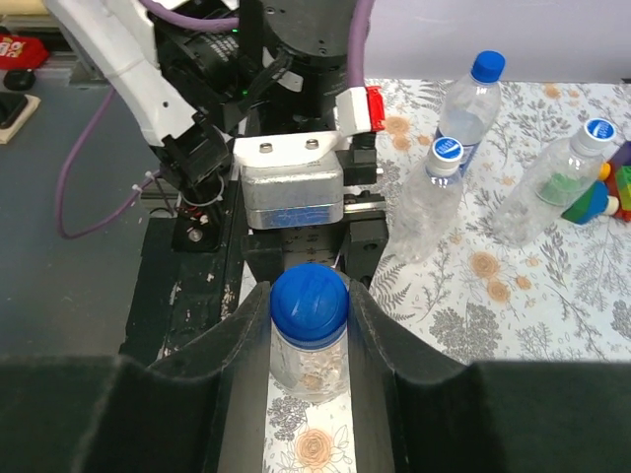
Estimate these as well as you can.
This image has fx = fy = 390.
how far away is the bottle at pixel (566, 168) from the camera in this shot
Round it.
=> 41 centimetres
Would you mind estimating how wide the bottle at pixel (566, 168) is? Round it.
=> 6 centimetres
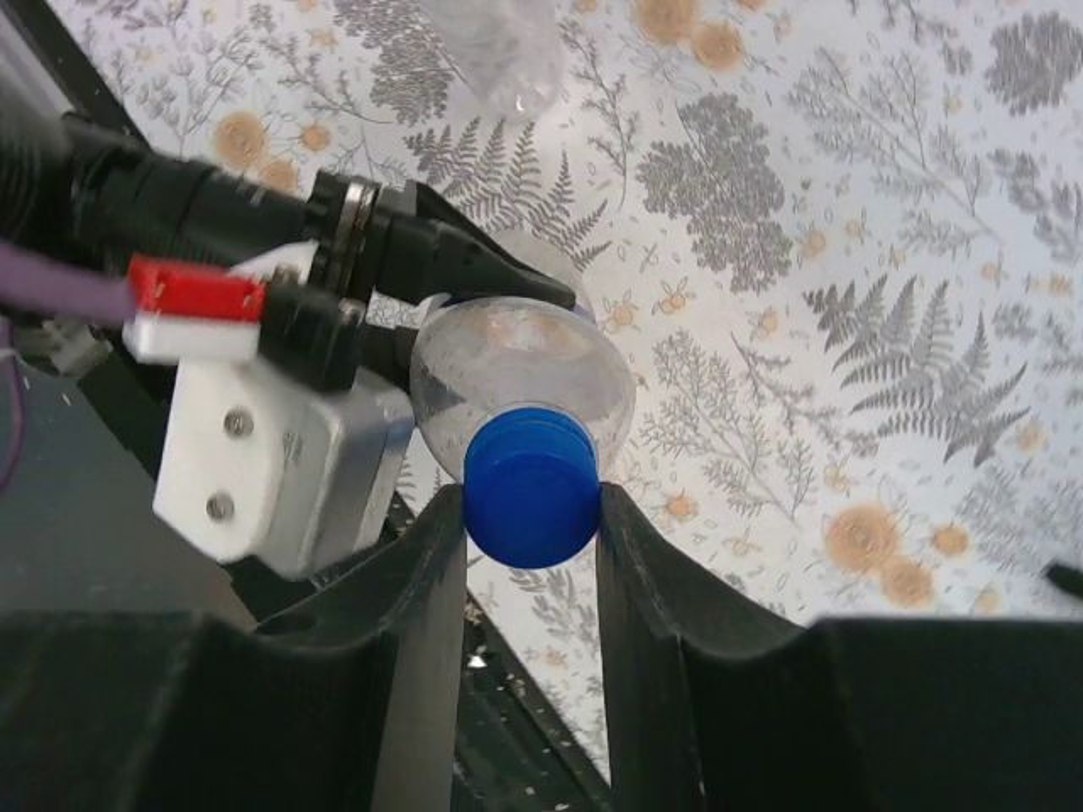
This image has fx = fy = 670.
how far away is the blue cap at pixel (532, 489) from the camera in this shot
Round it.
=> 14 centimetres
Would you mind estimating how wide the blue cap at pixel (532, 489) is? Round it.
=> 3 centimetres
